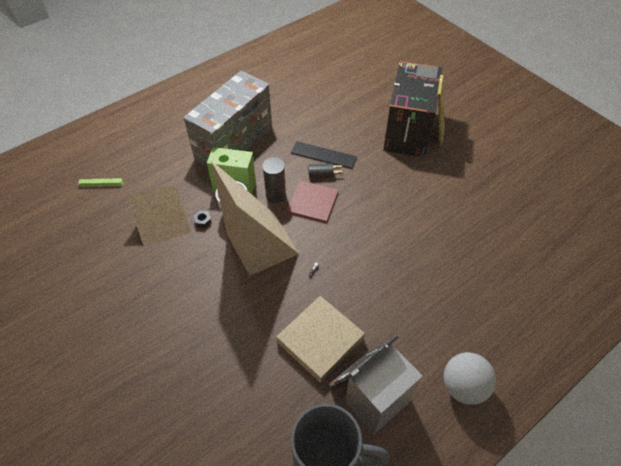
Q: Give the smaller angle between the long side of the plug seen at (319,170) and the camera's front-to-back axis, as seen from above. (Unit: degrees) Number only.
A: 87
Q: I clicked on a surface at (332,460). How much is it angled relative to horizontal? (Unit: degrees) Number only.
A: 0
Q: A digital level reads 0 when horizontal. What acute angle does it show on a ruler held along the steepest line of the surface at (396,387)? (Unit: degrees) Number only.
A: 0
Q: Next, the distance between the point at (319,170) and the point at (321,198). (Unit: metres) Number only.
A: 0.055
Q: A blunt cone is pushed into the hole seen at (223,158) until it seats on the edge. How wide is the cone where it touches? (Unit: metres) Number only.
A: 0.018
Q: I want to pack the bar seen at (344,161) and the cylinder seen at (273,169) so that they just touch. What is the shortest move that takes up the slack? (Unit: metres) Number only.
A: 0.085
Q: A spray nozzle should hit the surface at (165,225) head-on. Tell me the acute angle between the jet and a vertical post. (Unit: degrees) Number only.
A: 54
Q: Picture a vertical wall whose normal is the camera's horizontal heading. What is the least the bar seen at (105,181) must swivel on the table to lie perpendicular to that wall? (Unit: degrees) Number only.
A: 89
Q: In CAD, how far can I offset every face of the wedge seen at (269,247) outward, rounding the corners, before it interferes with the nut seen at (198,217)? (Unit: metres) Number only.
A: 0.036
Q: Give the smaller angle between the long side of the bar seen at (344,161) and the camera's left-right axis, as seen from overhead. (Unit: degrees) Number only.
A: 19
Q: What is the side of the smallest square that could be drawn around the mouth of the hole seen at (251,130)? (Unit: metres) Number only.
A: 0.052
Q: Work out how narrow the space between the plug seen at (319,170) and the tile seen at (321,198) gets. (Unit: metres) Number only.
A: 0.011
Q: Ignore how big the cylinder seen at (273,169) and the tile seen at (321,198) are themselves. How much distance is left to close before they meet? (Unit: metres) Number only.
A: 0.013
